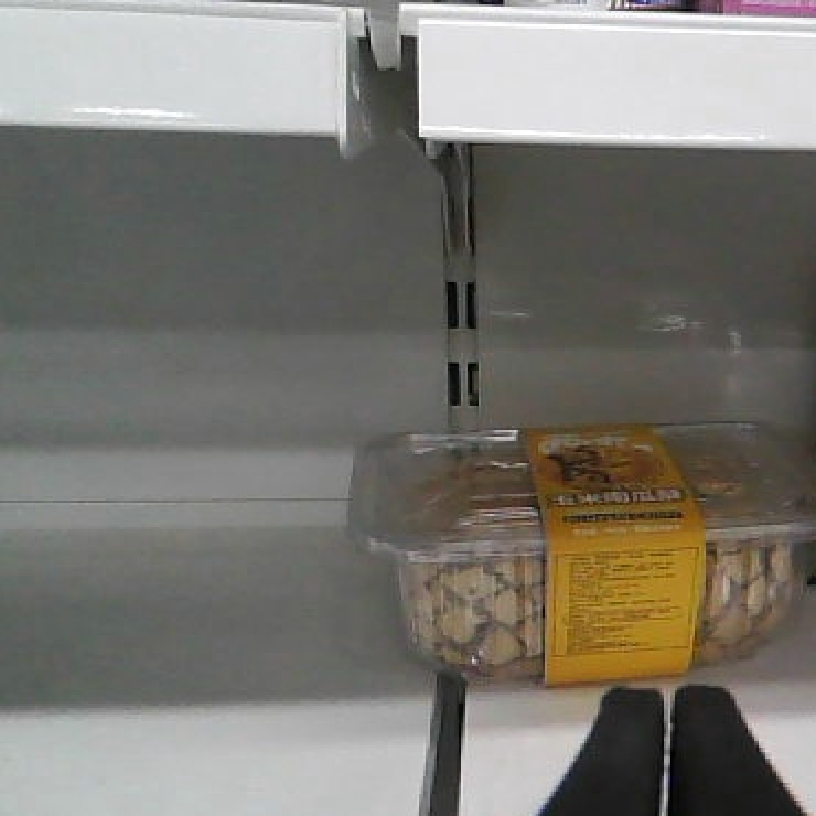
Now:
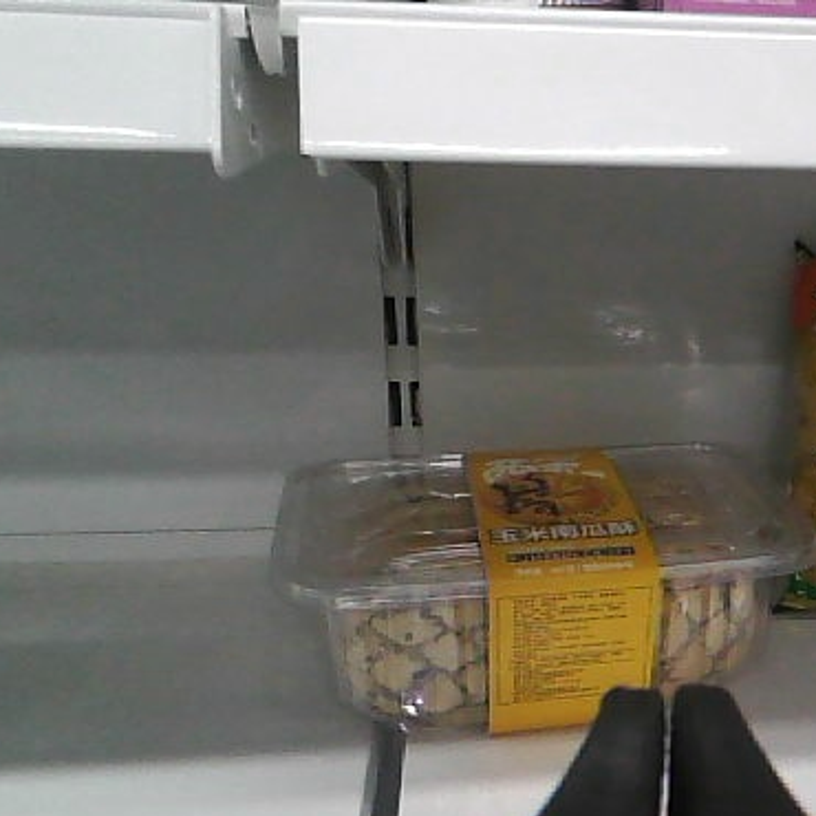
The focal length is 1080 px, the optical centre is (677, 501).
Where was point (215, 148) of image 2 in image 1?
[340, 133]
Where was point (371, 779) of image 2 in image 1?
[436, 723]
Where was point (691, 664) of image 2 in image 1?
[732, 625]
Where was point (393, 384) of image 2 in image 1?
[453, 365]
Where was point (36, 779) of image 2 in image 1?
[132, 716]
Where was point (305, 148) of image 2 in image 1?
[422, 132]
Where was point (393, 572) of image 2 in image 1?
[460, 530]
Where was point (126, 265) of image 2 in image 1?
[210, 250]
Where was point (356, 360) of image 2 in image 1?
[419, 342]
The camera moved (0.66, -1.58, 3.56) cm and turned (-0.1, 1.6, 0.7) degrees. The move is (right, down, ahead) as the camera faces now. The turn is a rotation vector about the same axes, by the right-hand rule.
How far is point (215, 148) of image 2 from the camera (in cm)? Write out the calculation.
In image 1: (340, 133)
Lens distortion: small
Corrected for the turn = (340, 133) rotated by (0.1, -1.6, -0.7) degrees = (302, 132)
Disparity in x = 302 − 215 = 87 px
Pixels from centre = 302 − 677 = -375 px
Depth = (focal length × move right − pixels from centre × move ahead) / disparity = (1080 × 0.66 − (-375) × 3.56) / 87 = (712.8 − (-1335)) / 87 = 2047.8 / 87 = 23.5 cm
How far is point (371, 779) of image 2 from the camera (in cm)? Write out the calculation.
In image 1: (436, 723)
Lens distortion: small
Corrected for the turn = (436, 723) rotated by (0.1, -1.6, -0.7) degrees = (407, 726)
Disparity in y = 726 − 779 = -53 px
Pixels from centre = 726 − 501 = 225 px
Depth = (focal length × move down − pixels from centre × move ahead) / disparity = (1080 × (-1.58) − 225 × 3.56) / (-53) = (-1706.4 − 801) / (-53) = -2507.4 / (-53) = 47.3 cm
